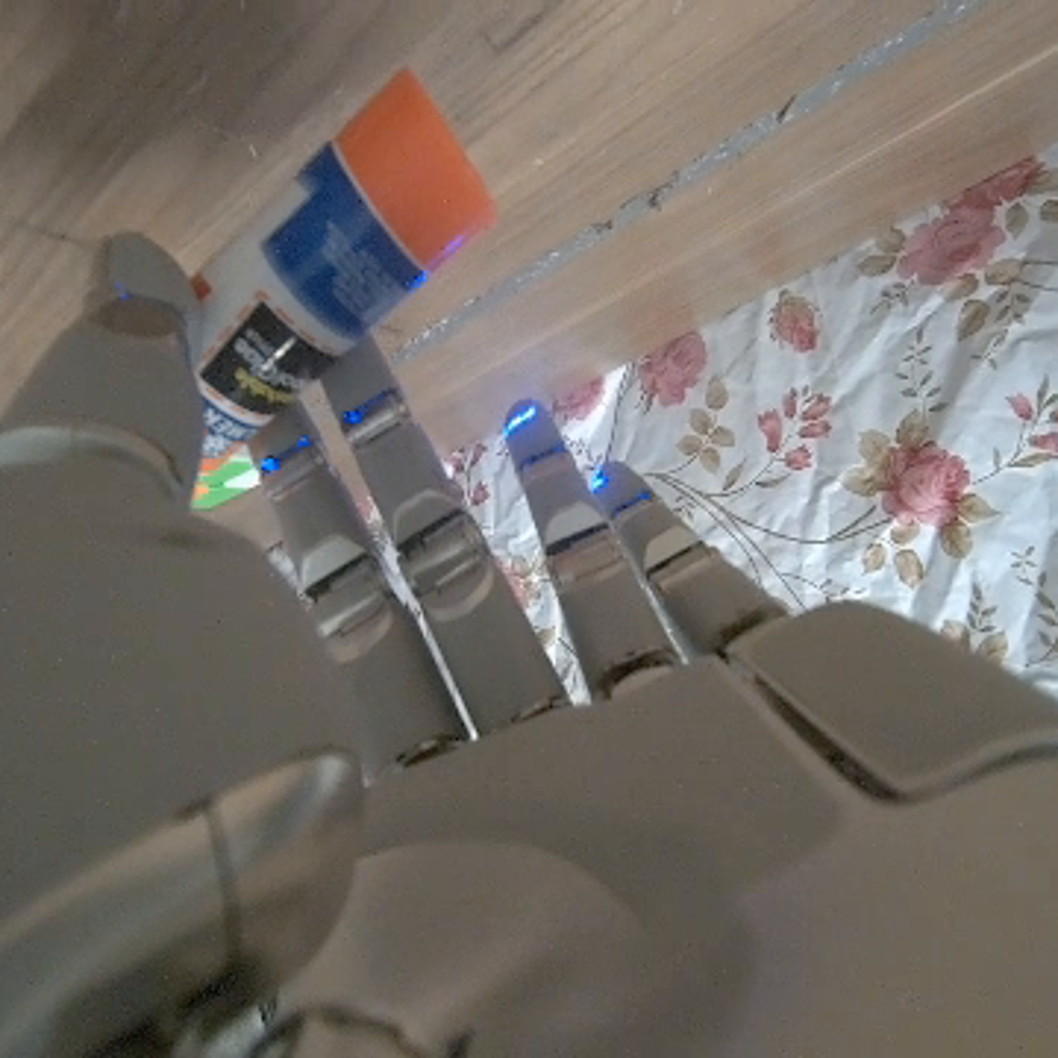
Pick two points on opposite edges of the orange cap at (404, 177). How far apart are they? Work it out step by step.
Actual span ~ 1.7 cm
Edge pixels: (369, 201), (457, 143)
Span in the image = sqrt((457 - 369)**2 + (201 - 143)**2) = 105 px
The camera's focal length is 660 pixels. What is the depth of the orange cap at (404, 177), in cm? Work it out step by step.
Distance = focal length * actual span / span in the image = 660 * 1.7 / 105 = 10.7 cm
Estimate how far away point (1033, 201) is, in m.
0.435
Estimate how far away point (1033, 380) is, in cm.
43.1
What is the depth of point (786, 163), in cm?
31.7
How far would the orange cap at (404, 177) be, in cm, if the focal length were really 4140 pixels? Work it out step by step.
Distance = focal length * actual span / span in the image = 4140 * 1.7 / 105 = 67.0 cm
